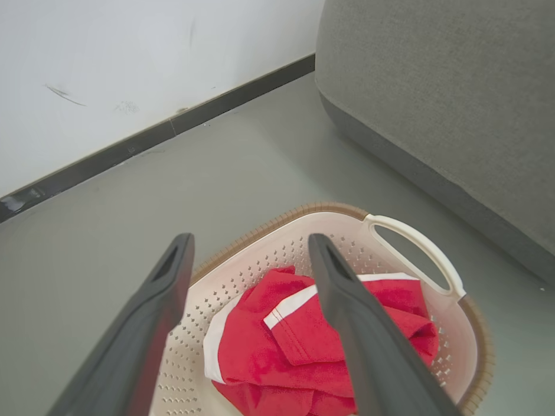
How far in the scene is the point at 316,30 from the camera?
0.712 meters

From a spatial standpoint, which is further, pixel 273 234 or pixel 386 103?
pixel 386 103

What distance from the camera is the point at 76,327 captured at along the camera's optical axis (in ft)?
1.370

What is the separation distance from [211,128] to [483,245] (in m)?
0.570

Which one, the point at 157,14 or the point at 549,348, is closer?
the point at 549,348

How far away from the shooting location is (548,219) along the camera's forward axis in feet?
1.036

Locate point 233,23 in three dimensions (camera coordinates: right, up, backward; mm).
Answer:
(-90, 381, -578)

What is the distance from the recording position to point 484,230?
42.0 centimetres

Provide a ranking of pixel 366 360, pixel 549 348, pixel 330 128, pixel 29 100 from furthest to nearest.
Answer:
pixel 330 128, pixel 29 100, pixel 549 348, pixel 366 360

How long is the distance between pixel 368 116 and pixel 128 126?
47.7 centimetres

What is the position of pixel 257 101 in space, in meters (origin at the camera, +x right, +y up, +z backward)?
(-0.050, 0.269, -0.720)

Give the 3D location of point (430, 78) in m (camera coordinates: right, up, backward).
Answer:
(0.180, 0.153, -0.346)

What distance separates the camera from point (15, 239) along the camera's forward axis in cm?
50.8

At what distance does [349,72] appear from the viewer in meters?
0.442

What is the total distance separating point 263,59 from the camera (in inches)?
26.83

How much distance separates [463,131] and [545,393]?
33.5 centimetres

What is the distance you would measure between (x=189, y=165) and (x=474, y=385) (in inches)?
21.82

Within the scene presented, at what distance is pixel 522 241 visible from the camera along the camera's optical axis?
366 millimetres

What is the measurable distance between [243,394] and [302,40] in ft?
2.455

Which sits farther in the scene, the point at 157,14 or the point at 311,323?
the point at 157,14

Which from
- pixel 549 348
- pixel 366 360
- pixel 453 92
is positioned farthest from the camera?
pixel 549 348

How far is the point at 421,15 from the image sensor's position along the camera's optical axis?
12.85 inches

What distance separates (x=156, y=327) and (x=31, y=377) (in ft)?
1.637
